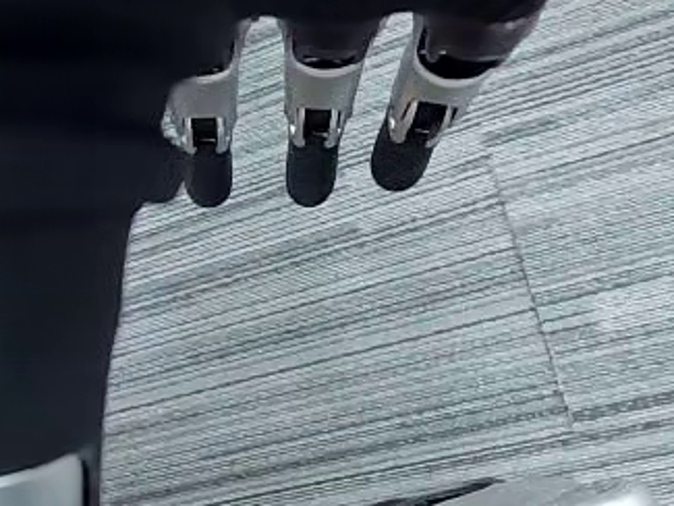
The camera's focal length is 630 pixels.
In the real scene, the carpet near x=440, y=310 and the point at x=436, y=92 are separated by 48.8 centimeters, point to point.
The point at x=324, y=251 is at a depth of 67.3 centimeters.
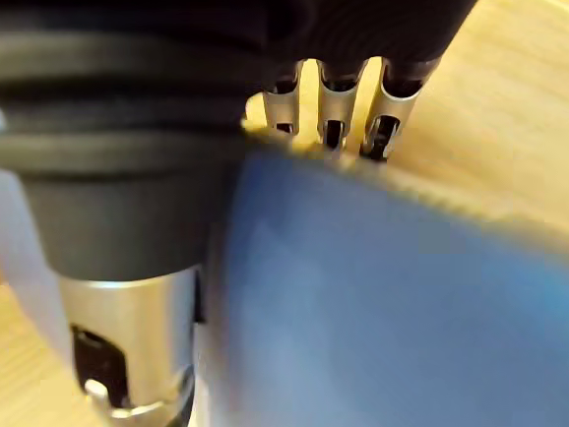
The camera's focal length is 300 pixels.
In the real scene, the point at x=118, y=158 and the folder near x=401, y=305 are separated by 9.2 centimeters, point to point.
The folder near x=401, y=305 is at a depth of 9.8 centimeters.
